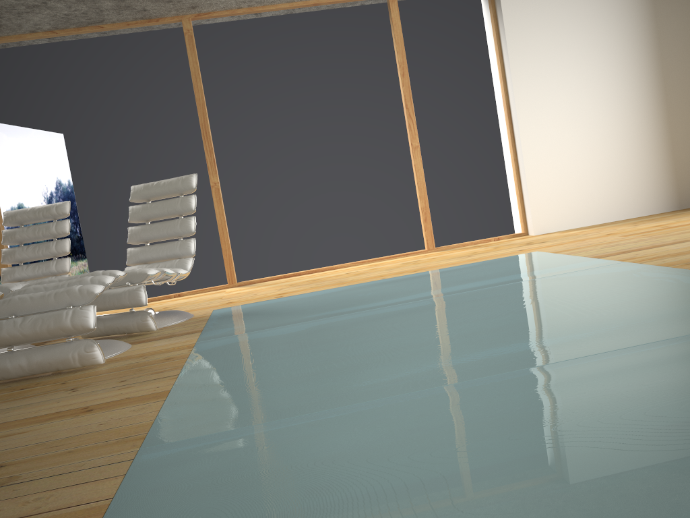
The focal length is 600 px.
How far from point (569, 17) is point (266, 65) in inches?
113

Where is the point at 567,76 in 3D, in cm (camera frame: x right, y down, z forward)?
(210, -155, 564)

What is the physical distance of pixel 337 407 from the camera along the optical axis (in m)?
1.74

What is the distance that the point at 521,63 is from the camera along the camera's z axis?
18.3 feet

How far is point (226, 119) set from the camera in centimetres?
537

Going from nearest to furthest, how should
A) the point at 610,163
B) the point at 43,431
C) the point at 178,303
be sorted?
the point at 43,431 → the point at 178,303 → the point at 610,163

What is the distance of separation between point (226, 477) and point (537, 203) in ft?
15.9

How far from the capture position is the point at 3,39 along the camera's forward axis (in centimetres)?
507

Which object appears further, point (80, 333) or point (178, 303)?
point (178, 303)

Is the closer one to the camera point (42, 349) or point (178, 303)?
point (42, 349)

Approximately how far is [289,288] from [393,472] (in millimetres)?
3470

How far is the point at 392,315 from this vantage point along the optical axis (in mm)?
2956

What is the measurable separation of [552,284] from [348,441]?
6.38 feet

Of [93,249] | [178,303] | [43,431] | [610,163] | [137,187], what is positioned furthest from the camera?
[610,163]

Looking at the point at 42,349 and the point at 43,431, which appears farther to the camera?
the point at 42,349

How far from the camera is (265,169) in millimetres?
5433

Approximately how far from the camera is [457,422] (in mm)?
1480

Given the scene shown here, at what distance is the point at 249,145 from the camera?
5407 mm

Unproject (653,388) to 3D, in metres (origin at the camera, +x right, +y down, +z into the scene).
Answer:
(0.77, 0.37, 1.50)

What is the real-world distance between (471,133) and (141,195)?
3077mm

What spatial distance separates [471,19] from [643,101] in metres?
1.84

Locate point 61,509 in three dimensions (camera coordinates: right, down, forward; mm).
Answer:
(-643, 608, 1355)

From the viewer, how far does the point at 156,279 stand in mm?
3763
